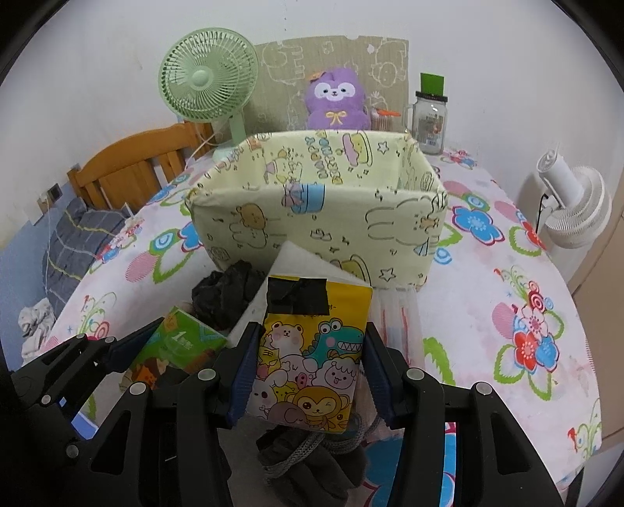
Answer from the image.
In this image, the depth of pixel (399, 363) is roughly 8.4cm.
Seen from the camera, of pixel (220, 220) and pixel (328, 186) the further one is pixel (220, 220).
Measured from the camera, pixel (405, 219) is 14.6cm away.
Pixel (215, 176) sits 19.9cm from the camera.
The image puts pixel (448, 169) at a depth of 38.3cm.
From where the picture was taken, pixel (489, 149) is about 49.1cm away.
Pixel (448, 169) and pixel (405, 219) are 35.2cm apart.
